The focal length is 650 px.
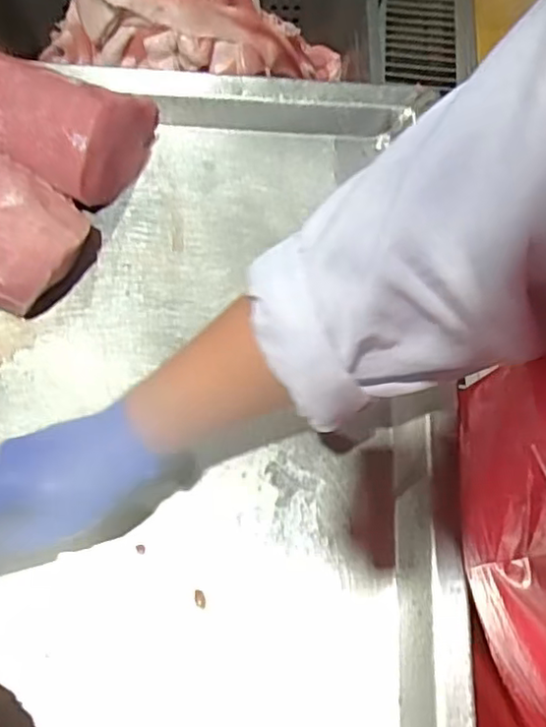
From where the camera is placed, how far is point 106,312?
1.861ft

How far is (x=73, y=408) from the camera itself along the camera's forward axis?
539 mm

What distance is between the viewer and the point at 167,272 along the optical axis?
1.908 ft

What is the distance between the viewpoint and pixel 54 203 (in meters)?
0.554

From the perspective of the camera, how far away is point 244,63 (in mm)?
823

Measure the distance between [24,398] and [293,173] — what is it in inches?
12.63

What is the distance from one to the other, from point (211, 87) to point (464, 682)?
1.811 feet

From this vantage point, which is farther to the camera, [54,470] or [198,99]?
[198,99]

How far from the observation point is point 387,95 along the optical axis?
62.4cm

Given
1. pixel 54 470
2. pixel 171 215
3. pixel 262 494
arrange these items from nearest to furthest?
1. pixel 54 470
2. pixel 262 494
3. pixel 171 215

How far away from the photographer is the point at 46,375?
544 millimetres

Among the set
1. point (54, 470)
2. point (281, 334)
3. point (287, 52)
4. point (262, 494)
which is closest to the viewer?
point (281, 334)

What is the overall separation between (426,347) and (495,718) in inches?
13.87

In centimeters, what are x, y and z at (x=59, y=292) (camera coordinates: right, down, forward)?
(-18.8, -6.2, 56.4)

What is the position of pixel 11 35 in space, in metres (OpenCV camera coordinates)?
(-0.392, -0.489, 0.974)

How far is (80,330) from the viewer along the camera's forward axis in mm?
559

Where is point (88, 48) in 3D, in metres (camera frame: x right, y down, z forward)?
(-0.232, -0.393, 0.817)

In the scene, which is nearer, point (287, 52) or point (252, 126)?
point (252, 126)

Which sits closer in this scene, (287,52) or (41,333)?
(41,333)

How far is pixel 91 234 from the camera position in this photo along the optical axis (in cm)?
56.6

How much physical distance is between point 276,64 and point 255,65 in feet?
0.124

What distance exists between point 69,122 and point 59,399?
9.19 inches

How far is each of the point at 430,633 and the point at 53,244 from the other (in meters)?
0.424
